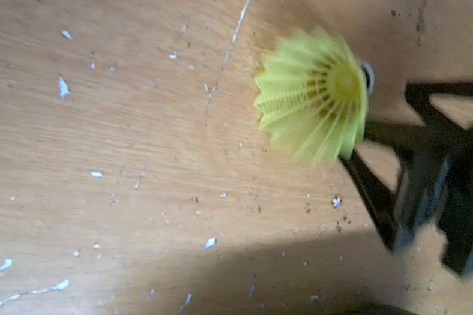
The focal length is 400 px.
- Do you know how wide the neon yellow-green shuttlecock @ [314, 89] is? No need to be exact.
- 6 cm wide.
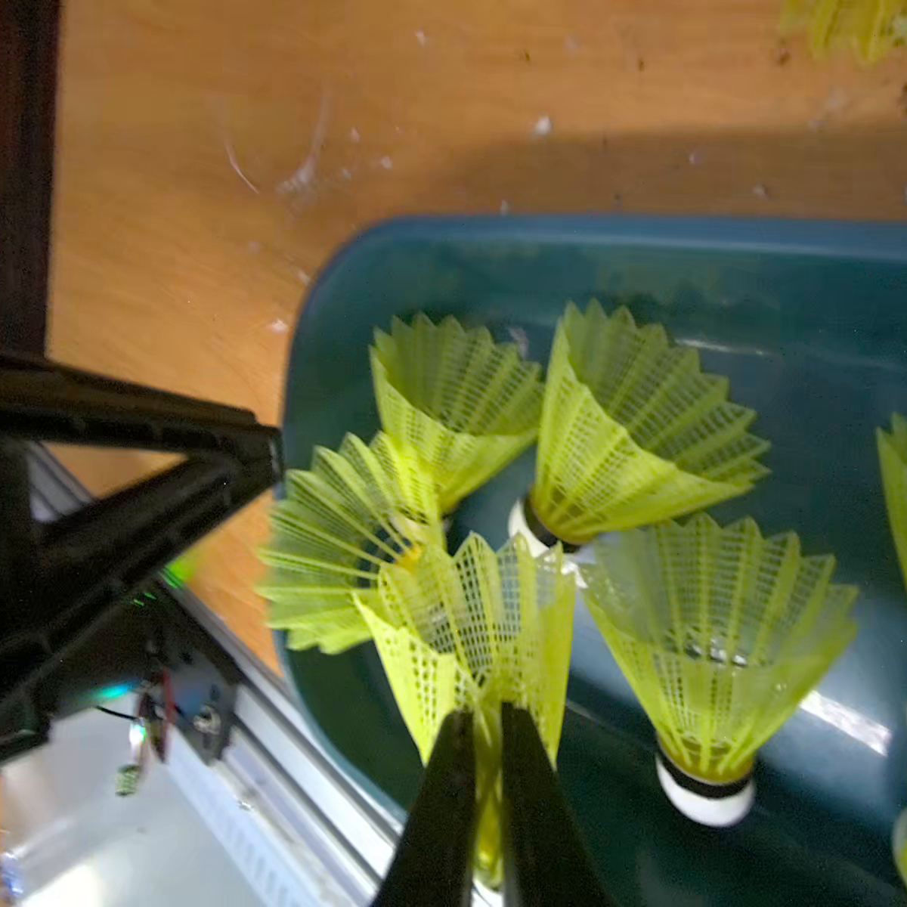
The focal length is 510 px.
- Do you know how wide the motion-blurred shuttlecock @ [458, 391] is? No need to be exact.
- 5 cm wide.
